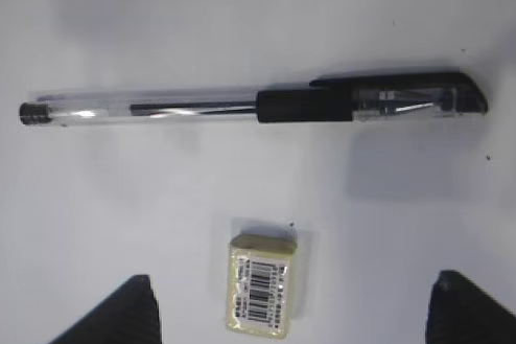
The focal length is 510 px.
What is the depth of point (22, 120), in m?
0.175
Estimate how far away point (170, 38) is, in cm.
16.6
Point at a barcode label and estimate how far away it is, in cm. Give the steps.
Location: (263, 277)
Opposite edges: (238, 291), (285, 296)
Size in pixels = √((285 - 238)² + (296 - 291)²) = 47 px
Real size ≈ 1.6 cm
Distance from the camera = focal length × real size / size in pixels = 510 × 1.6 / 47 = 17.4 cm
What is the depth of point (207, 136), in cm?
17.4
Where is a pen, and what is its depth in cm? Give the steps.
Location: (430, 94)
Opposite edges: (20, 115), (481, 92)
Size in pixels = √((481 - 20)² + (115 - 92)²) = 462 px
Real size ≈ 14.9 cm
Distance from the camera = focal length × real size / size in pixels = 510 × 14.9 / 462 = 16.4 cm
